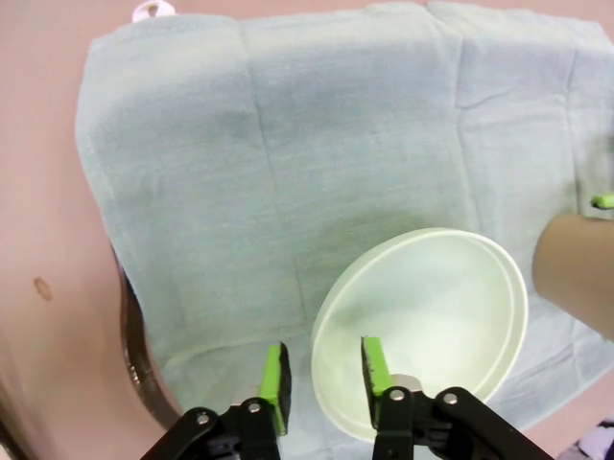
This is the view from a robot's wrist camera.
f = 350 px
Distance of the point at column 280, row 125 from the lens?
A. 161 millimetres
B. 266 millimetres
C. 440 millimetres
A
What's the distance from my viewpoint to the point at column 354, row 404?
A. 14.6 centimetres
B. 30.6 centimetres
A
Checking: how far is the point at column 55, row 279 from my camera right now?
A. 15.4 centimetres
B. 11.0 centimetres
A
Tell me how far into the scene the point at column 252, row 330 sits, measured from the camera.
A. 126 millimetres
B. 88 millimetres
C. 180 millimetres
C
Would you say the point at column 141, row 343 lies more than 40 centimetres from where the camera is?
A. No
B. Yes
A
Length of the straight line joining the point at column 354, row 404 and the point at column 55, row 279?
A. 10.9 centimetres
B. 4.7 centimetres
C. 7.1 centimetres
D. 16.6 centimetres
D
